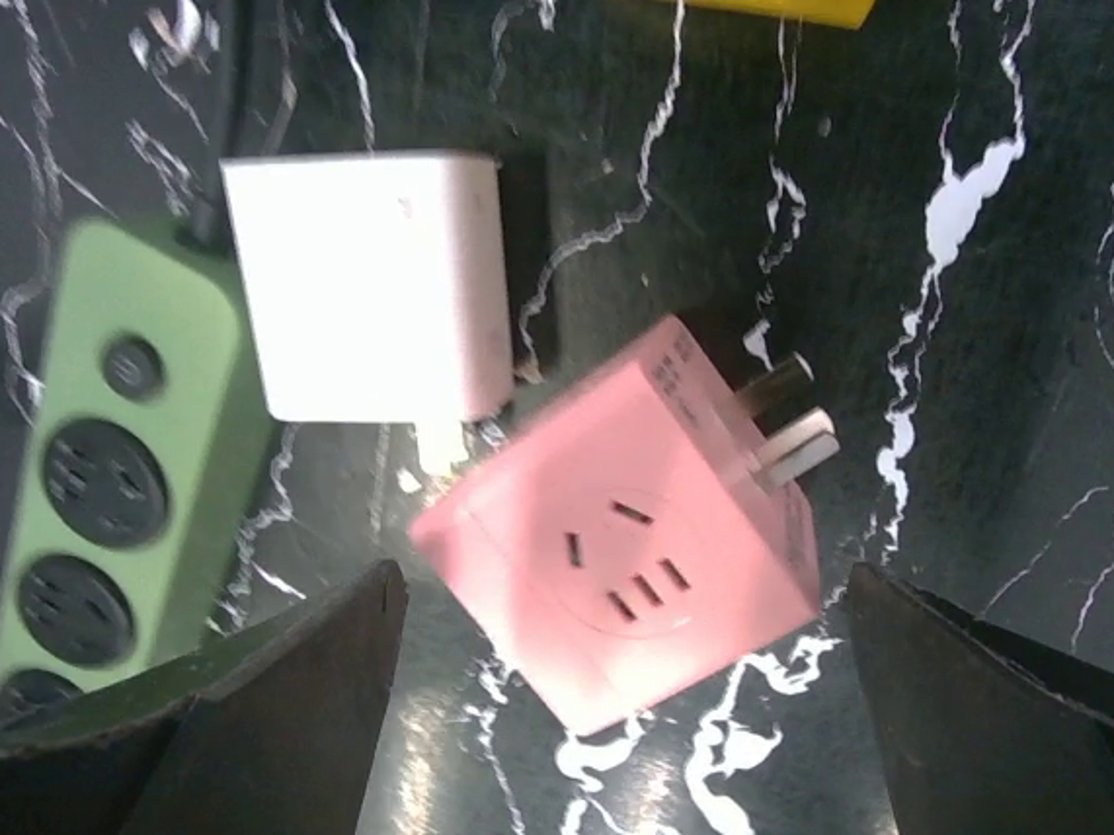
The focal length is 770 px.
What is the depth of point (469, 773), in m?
0.247
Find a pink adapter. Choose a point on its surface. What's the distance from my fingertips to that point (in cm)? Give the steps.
Where the fingertips would meet: pixel (622, 576), depth ≈ 14.9 cm
Pink adapter: pixel (627, 551), depth ≈ 14.2 cm
Ahead = object depth − fingertip depth = 14.2 − 14.9 = -0.7 cm
Right of the fingertips ≈ 0.1 cm
Down from the fingertips ≈ -0.6 cm
Straight-line distance = √(ahead² + right² + down²) = √((-0.7)² + 0.1² + (-0.6)²) = 0.9 cm
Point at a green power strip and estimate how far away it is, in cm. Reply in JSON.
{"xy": [149, 359], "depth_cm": 17.8}
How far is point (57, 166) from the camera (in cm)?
19.8
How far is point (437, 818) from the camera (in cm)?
25.7
